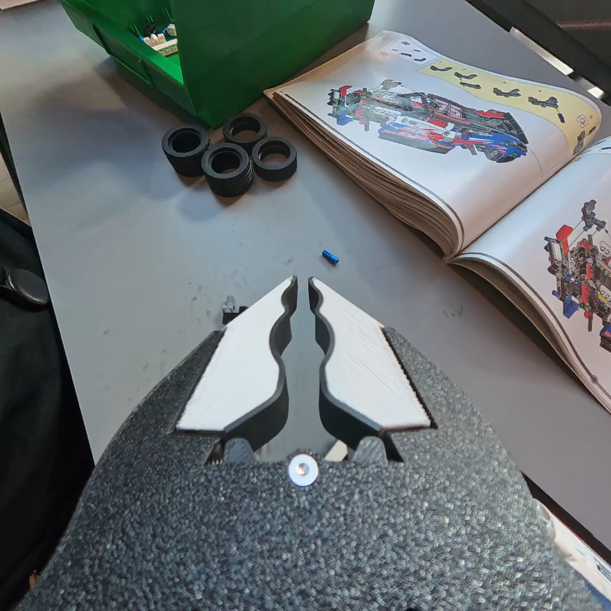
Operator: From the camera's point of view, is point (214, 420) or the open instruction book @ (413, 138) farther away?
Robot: My answer is the open instruction book @ (413, 138).
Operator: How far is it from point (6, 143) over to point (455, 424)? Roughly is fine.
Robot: I'd say 1280mm.
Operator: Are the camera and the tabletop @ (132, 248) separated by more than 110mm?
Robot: Yes.
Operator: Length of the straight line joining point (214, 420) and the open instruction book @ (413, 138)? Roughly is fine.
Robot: About 263mm apart.
